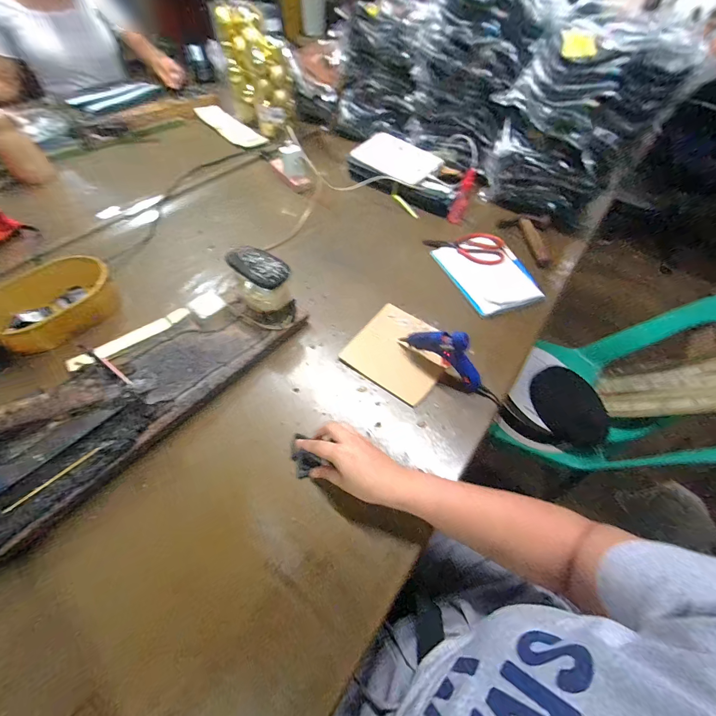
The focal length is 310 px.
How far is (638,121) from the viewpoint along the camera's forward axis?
2.008ft

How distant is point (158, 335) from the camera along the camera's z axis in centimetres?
51.2

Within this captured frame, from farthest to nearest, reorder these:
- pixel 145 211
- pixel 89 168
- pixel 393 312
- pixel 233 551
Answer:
pixel 89 168 > pixel 145 211 > pixel 393 312 > pixel 233 551

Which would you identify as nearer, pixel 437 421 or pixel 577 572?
pixel 577 572

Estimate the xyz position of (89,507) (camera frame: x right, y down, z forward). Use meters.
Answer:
(-0.321, 0.179, 0.374)

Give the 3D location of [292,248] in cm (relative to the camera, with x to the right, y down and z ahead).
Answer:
(-14.2, -23.6, 67.5)

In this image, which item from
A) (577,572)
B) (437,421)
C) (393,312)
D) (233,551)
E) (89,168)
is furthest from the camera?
(89,168)

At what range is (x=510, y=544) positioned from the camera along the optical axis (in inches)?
13.16

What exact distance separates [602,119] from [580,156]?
0.208 feet

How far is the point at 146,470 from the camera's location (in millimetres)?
408

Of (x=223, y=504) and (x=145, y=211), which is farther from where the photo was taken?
(x=145, y=211)

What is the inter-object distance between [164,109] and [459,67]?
37.49 inches

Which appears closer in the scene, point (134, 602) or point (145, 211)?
point (134, 602)

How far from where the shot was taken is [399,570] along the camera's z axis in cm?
37.1

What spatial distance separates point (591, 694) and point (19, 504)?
54.0 cm

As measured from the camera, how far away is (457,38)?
27.57 inches

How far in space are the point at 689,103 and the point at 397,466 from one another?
2231 millimetres

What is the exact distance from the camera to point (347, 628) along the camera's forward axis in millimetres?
338

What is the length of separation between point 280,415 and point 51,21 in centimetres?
177.7

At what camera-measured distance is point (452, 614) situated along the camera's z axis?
392 millimetres

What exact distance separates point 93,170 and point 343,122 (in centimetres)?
74.4

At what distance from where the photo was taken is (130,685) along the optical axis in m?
0.309

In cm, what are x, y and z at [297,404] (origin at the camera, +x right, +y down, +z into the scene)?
(-9.3, 7.2, 48.3)
